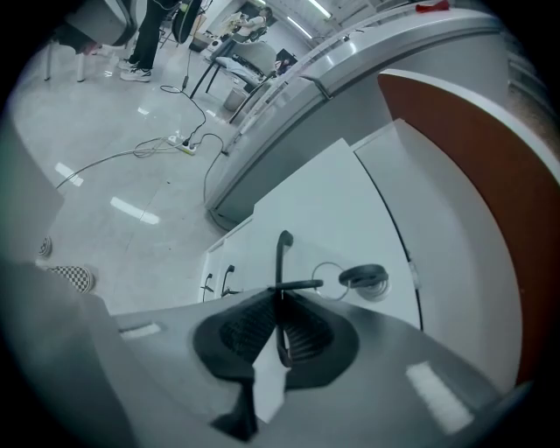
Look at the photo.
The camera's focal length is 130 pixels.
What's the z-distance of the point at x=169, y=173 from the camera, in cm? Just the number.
55.2
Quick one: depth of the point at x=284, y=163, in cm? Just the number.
40.6
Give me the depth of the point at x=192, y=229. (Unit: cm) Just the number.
55.5
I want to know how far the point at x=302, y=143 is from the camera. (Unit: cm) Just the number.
34.7
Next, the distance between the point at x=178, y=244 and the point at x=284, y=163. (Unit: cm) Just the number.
54.3
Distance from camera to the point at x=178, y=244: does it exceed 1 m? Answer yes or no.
No.
